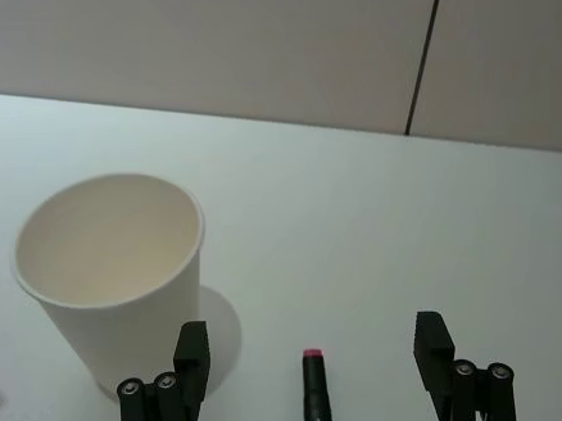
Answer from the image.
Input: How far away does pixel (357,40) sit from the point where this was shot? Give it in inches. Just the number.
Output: 17.1
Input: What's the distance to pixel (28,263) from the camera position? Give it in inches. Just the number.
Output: 9.7
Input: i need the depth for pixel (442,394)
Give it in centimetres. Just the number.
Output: 14.9
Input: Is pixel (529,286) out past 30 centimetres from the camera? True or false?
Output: true
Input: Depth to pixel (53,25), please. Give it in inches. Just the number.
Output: 18.7
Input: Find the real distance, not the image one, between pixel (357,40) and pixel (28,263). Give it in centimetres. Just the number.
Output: 31.8
